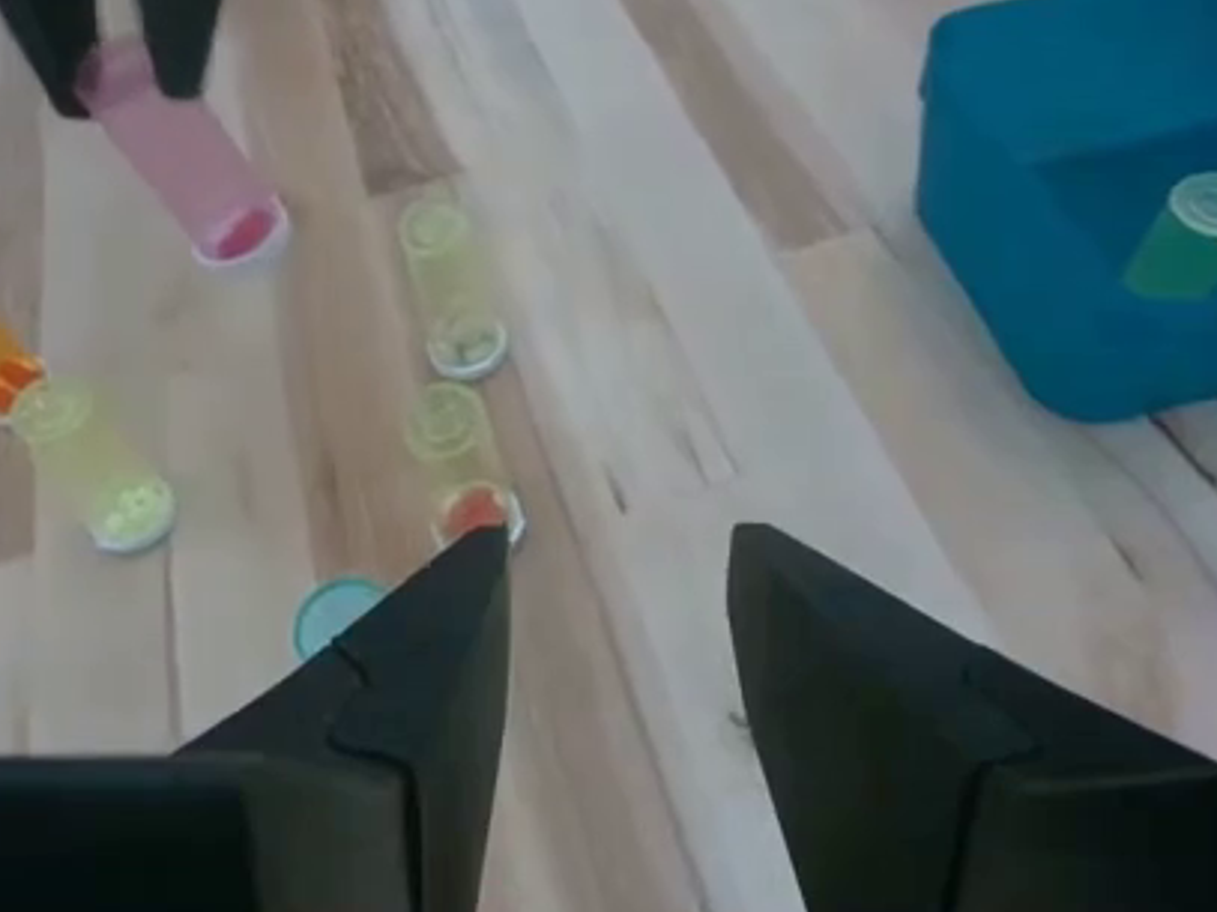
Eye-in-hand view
Prompt: For horizontal centring in the photo, must the pale yellow bottle at column 91, row 467 travel left or right?
Response: Right.

Prompt: With fingers that open to 40 millimetres, is the pink bottle at column 171, row 136 too wide for the gripper to close around it? Answer yes or no.
Response: No.

Prompt: If someone slid the pale yellow bottle at column 91, row 467 over to the pink bottle at column 171, row 136, would it travel up or down in the frame?
Response: Up.

